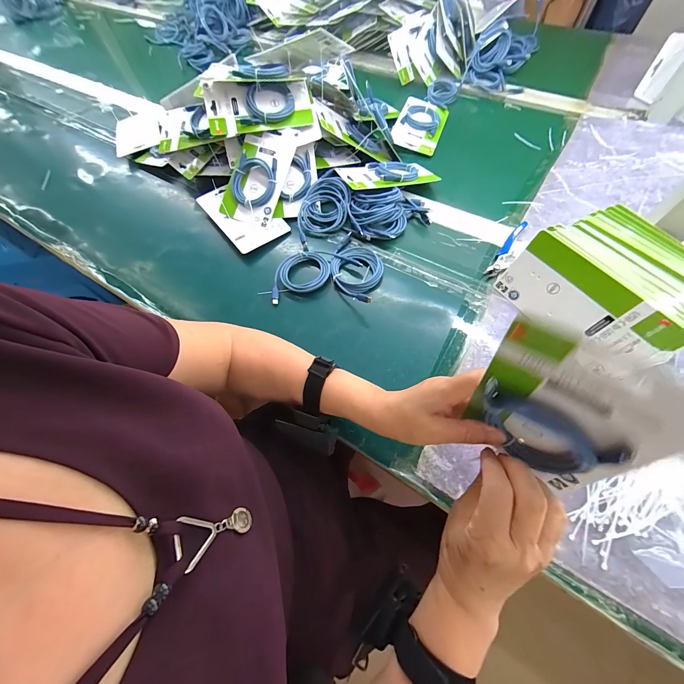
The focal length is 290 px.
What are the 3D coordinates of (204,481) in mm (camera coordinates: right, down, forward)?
(-101, 102, 213)

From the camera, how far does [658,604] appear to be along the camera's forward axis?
27.6 cm

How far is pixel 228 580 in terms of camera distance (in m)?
0.20

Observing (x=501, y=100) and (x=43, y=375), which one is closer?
(x=43, y=375)

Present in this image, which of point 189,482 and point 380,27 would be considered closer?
point 189,482

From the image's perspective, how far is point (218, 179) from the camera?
55.9 centimetres

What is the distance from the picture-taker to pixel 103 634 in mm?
142

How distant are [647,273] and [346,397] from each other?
372 mm

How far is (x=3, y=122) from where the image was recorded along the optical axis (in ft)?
2.96

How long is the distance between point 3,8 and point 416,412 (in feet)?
6.66

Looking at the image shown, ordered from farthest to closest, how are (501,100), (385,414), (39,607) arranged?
(501,100)
(385,414)
(39,607)

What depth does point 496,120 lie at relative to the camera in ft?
2.19

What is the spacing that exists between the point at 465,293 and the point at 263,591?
16.87 inches

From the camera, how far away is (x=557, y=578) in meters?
0.29

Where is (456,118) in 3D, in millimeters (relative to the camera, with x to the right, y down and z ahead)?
(265, -519, 678)

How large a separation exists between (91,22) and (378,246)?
5.177 ft

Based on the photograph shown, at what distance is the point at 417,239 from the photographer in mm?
516

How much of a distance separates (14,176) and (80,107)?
1.410 feet

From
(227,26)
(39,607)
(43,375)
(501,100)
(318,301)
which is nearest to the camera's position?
(39,607)

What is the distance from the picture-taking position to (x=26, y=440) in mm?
149

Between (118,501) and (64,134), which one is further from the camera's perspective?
(64,134)

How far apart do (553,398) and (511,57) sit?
908mm

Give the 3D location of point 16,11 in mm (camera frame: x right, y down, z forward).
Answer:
(-1214, -1234, 1088)
